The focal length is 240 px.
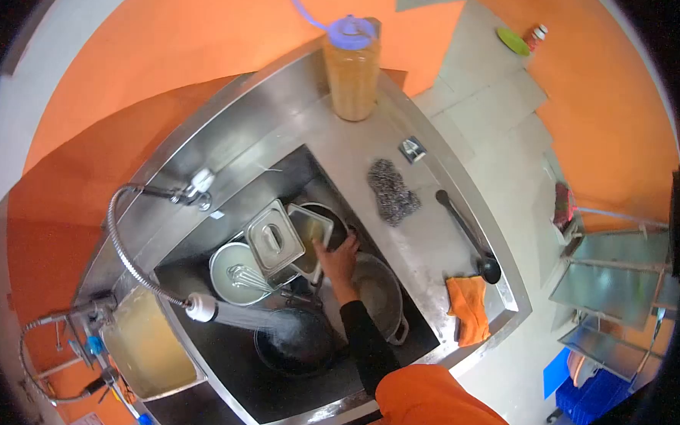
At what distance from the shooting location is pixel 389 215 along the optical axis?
0.407m

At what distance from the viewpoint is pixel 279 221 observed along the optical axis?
639 millimetres

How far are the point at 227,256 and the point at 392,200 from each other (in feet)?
1.720

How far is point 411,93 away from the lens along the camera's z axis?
79.7 cm

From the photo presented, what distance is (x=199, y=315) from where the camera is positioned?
0.307 metres

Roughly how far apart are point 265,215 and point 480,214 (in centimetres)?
55.3

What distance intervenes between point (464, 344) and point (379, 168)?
39.7cm

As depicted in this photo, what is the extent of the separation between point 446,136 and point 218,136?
2.957 ft

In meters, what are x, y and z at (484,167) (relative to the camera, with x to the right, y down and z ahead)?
(0.696, -0.222, 0.958)

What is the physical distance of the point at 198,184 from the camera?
0.378 meters

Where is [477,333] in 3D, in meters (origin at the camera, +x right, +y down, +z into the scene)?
(0.280, 0.237, 0.362)

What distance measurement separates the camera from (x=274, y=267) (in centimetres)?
62.0

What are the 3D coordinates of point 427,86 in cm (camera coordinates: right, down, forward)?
(33.7, -48.5, 76.2)

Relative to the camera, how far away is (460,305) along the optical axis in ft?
1.273

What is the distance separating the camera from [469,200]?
1.346 feet

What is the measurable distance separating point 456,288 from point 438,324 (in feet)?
0.271

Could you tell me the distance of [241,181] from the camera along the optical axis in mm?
456

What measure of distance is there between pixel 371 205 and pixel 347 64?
0.250 meters
